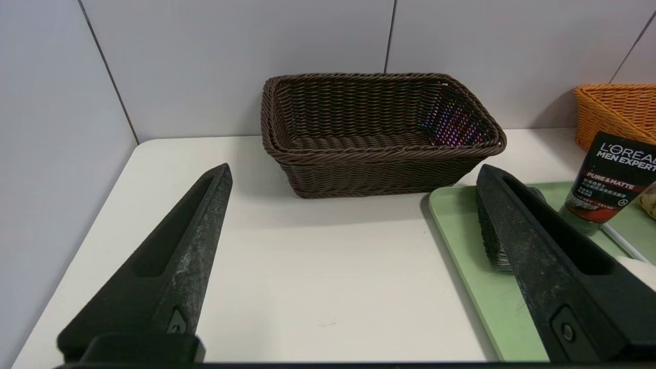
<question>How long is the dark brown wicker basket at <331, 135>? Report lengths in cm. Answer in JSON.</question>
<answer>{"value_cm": 29.2}</answer>
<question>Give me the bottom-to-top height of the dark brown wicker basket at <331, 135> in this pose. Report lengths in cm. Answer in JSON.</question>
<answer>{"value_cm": 10.2}</answer>
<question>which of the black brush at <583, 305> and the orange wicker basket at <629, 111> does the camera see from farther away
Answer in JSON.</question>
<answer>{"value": "orange wicker basket"}</answer>
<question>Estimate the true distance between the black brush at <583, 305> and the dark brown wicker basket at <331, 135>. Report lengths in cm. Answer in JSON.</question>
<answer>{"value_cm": 49.0}</answer>
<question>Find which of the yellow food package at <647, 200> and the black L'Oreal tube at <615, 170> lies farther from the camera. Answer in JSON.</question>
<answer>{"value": "yellow food package"}</answer>
